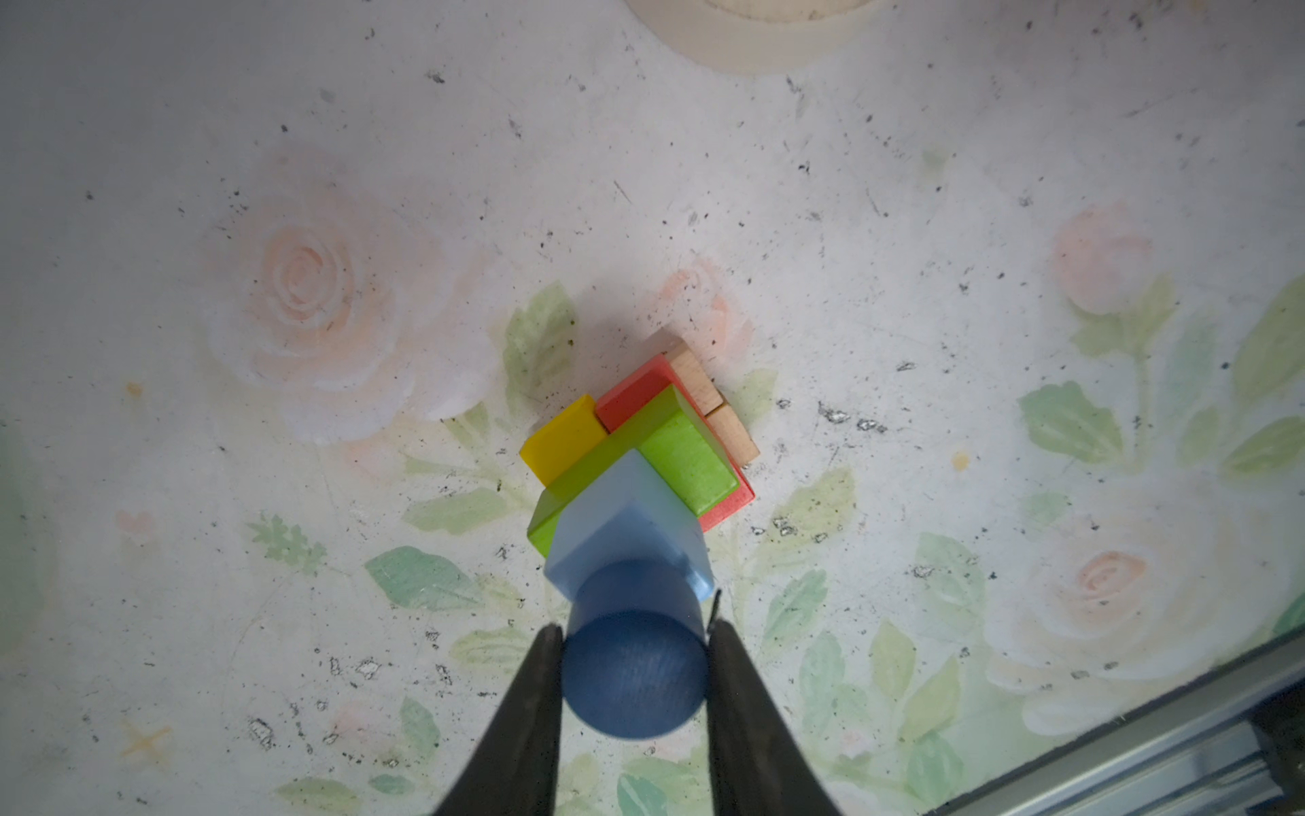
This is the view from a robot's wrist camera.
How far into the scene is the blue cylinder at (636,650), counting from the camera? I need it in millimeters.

I'd estimate 88 mm.

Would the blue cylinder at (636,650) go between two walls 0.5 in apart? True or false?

false

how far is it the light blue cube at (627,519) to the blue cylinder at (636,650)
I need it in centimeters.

About 2.5 cm.

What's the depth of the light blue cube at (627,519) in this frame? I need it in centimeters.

It's roughly 10.4 cm from the lens.

